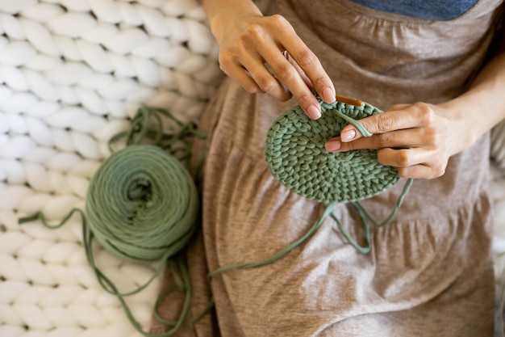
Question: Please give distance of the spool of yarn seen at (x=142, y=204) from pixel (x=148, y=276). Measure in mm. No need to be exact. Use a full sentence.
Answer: The estimated distance from pixel (x=148, y=276) to the spool of yarn seen at (x=142, y=204) is 96 mm.

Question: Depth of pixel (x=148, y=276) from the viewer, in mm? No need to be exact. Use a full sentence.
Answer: Looking through the camera, pixel (x=148, y=276) is about 1036 mm away.

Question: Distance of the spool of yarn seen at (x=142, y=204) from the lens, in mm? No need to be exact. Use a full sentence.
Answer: The spool of yarn seen at (x=142, y=204) is at a depth of 1037 mm.

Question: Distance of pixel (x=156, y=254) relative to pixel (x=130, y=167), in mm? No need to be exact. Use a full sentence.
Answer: The actual distance between pixel (x=130, y=167) and pixel (x=156, y=254) is close to 117 mm.

